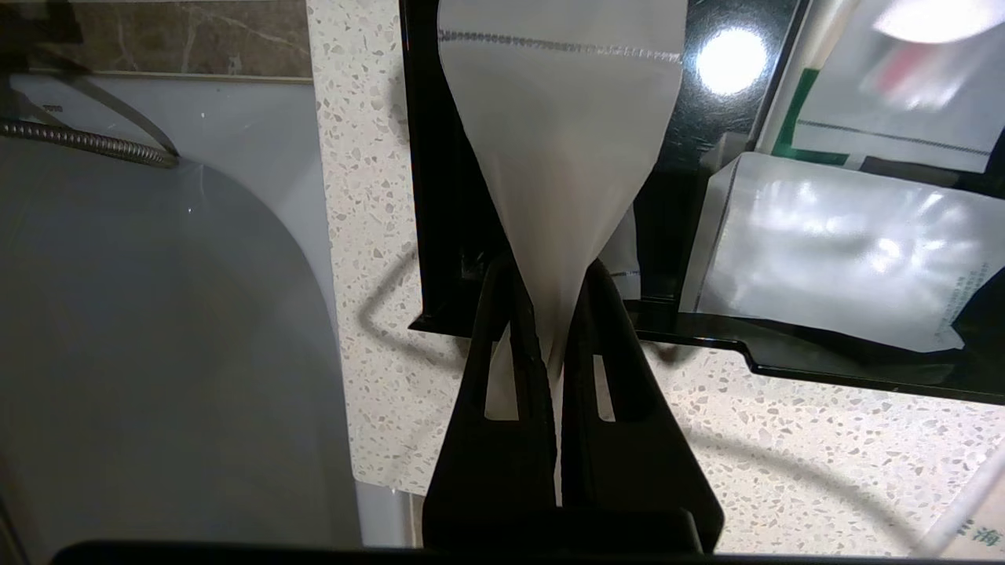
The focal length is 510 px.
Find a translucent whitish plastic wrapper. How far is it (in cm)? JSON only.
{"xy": [856, 253], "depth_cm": 16.5}
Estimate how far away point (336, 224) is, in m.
0.25
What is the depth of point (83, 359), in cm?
102.1
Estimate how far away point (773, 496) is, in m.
0.25
